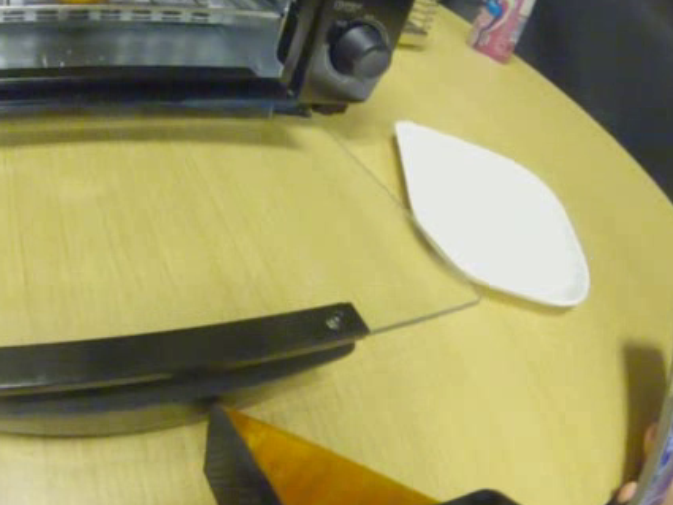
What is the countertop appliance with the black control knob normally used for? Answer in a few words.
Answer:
Toasting or baking food
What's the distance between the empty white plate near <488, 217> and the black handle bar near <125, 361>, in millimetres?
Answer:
around 256 millimeters
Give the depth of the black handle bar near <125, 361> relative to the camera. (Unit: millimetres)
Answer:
around 127 millimeters
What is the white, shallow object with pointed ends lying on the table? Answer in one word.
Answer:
Plate
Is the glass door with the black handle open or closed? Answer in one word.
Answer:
Open
